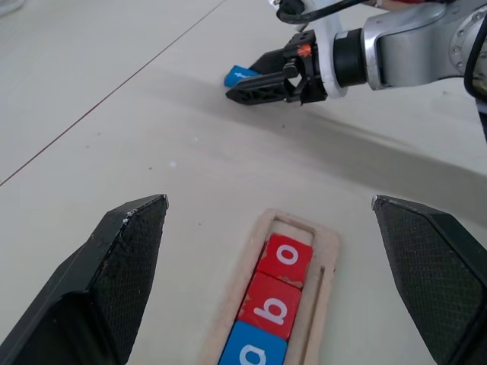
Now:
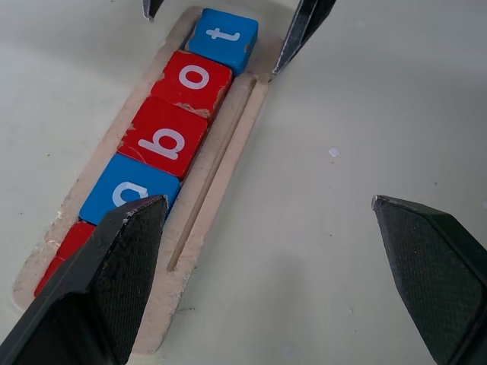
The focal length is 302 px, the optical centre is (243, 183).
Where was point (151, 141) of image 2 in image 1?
[263, 309]
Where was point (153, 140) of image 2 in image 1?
[264, 308]
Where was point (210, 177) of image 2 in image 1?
[307, 339]
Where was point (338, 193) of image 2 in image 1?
[406, 353]
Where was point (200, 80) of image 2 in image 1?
[292, 256]
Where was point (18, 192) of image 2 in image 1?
[163, 350]
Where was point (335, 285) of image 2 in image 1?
out of view
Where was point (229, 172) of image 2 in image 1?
[321, 335]
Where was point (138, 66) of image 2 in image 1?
[242, 242]
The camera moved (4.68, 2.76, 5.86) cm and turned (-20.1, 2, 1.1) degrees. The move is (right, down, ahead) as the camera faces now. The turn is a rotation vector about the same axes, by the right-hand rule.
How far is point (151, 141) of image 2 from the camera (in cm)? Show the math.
Same point in image 1: (263, 309)
Lens distortion: small
With the camera's turn undone = (263, 309) rotated by (20.1, -2, -1.1) degrees = (252, 196)
Disparity in x = 252 - 151 = 101 px
Pixels from centre = 252 - 243 = 9 px
Depth = (focal length × move right - pixels from centre × move ahead) / disparity = (302 × 4.68 - 9 × 5.86) / 101 = (1413.36 - 52.74) / 101 = 1360.62 / 101 = 13.5 cm
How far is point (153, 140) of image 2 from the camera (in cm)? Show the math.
Same point in image 1: (264, 308)
Lens distortion: small
With the camera's turn undone = (264, 308) rotated by (20.1, -2, -1.1) degrees = (253, 195)
Disparity in x = 253 - 153 = 100 px
Pixels from centre = 253 - 243 = 10 px
Depth = (focal length × move right - pixels from centre × move ahead) / disparity = (302 × 4.68 - 10 × 5.86) / 100 = (1413.36 - 58.6) / 100 = 1354.76 / 100 = 13.5 cm
